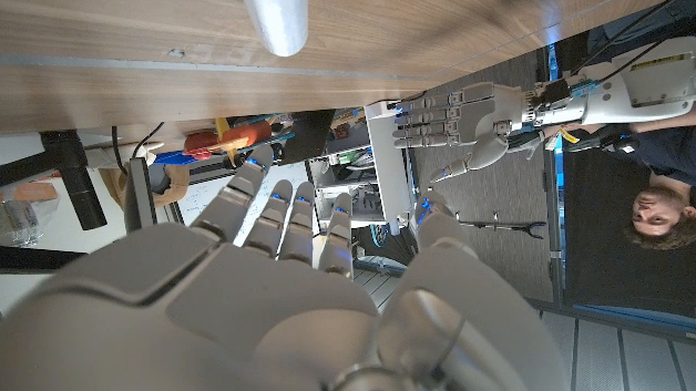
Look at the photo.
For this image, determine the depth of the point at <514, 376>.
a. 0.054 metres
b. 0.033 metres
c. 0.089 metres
a
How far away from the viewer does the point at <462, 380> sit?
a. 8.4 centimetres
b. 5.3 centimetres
b
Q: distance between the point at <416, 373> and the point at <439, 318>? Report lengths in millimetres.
13 millimetres
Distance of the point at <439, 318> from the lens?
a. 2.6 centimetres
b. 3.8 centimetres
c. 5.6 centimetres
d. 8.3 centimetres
c
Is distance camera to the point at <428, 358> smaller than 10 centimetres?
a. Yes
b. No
a
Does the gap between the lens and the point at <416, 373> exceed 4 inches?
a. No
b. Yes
a
